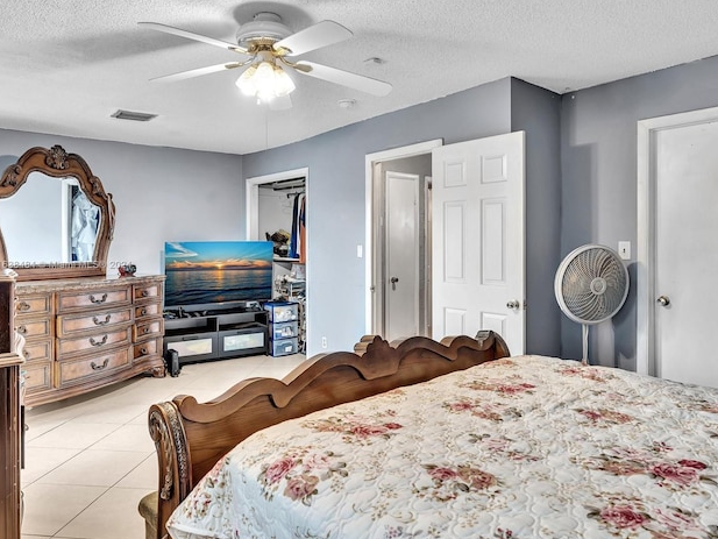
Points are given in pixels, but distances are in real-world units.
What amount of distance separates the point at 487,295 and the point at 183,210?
12.5ft

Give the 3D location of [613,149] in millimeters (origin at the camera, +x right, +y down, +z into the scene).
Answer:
(1683, -792, 3419)

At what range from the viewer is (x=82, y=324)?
3934 millimetres

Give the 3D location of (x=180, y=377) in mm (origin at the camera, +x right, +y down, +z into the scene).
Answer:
(-1663, 1010, 4819)

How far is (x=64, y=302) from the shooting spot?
151 inches

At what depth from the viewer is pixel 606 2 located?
7.59ft

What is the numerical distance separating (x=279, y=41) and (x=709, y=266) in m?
2.70

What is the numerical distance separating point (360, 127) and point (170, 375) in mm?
2898

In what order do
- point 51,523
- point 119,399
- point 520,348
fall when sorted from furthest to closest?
1. point 119,399
2. point 520,348
3. point 51,523

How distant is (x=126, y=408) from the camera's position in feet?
12.9

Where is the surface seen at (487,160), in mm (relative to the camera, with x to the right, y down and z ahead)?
(825, -705, 3329)

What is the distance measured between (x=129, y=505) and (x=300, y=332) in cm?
359

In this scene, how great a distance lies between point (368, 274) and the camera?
4.49 metres

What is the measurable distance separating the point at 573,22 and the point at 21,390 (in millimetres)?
2840

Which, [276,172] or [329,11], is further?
[276,172]

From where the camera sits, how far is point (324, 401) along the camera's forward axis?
5.71ft

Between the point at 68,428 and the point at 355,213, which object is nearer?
the point at 68,428

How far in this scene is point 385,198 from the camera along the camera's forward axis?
16.3 ft

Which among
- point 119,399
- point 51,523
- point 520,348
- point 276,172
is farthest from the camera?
point 276,172

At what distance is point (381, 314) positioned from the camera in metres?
4.86

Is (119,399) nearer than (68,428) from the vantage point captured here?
No

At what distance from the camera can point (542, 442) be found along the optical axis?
1375 mm

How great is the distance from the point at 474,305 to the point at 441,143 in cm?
121
